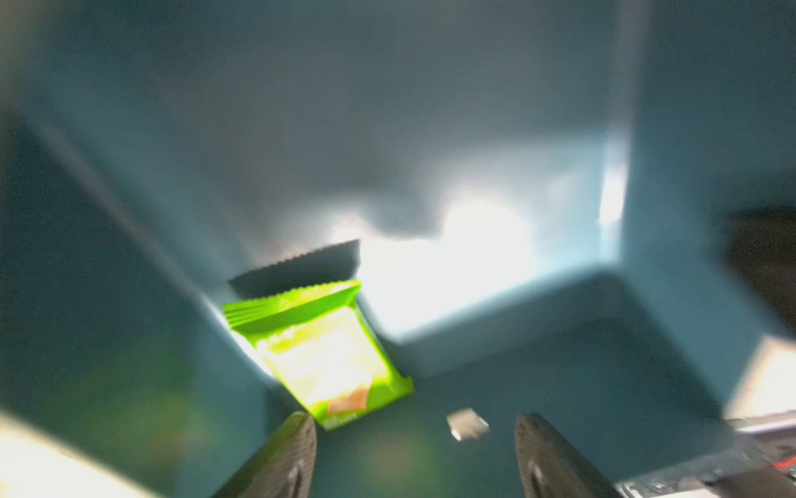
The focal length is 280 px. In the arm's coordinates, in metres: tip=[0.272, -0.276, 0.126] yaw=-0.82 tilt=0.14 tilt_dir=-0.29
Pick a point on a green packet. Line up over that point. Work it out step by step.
Green packet: at (305, 327)
Spot straight below the gripper: (390, 306)
Offset right in the picture ≈ -0.043 m
Offset up in the picture ≈ 0.002 m
Picture right, in the arm's axes = (cos(yaw), sin(yaw)) = (cos(-0.82), sin(-0.82)) = (0.682, -0.731)
Picture up, in the arm's axes = (-sin(yaw), cos(yaw)) = (0.731, 0.682)
Move = offset right × picture right + offset up × picture up = -0.043 × (0.682, -0.731) + 0.002 × (0.731, 0.682) = (-0.028, 0.033) m
New position = tip + move = (0.272, -0.276) + (-0.028, 0.033) = (0.244, -0.243) m
Distance to move = √((-0.028)² + 0.033²) = 0.043 m
Lined up already (within 0.02 m)? 0.043 ≥ 0.02, so no
